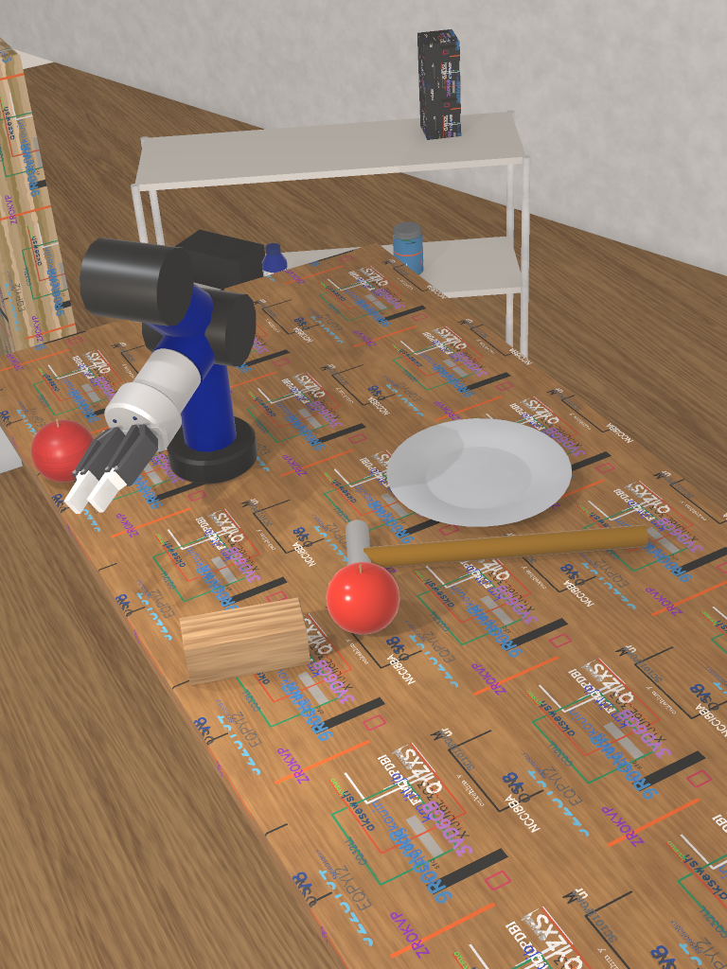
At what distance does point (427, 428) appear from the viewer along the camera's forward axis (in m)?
1.796

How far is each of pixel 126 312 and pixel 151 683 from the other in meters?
1.431

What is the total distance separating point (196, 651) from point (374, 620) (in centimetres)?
18.8

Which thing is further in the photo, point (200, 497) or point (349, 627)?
point (200, 497)

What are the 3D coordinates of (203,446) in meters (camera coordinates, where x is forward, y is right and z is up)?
(1.741, -0.198, 0.047)

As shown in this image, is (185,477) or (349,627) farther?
(185,477)

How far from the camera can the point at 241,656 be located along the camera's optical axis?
4.769 ft

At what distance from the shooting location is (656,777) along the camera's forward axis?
1.329 metres

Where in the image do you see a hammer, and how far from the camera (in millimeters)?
(489, 546), 1585 millimeters

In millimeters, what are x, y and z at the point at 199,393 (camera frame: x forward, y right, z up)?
(1695, -198, 110)

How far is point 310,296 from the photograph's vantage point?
6.968ft

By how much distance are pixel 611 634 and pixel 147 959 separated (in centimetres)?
118.0

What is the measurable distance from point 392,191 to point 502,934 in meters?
3.650

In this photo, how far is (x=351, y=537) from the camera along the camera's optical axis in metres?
1.609

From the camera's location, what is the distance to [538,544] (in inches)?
62.41

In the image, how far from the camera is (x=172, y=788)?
258.0 cm

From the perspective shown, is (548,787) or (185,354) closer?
(548,787)

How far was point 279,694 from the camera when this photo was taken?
1447 millimetres
